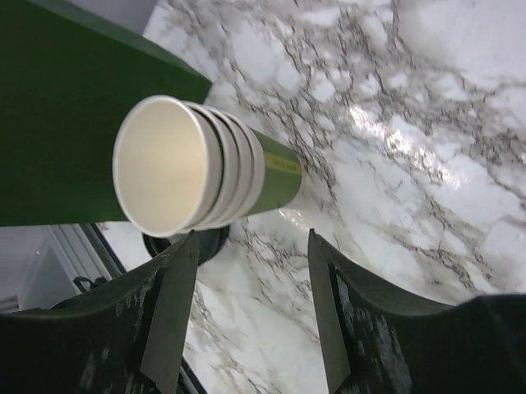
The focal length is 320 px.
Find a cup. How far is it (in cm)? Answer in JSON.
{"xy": [167, 149], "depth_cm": 23.3}
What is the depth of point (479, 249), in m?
0.244
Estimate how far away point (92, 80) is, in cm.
28.5
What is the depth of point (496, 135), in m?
0.239
